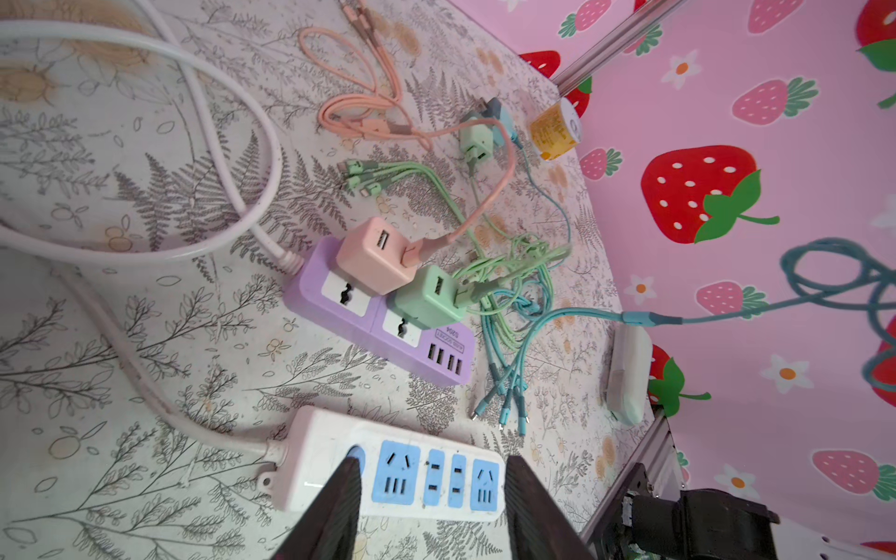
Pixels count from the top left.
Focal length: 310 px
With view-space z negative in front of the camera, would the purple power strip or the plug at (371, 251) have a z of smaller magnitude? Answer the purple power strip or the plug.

The plug.

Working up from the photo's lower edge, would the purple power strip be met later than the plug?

No.

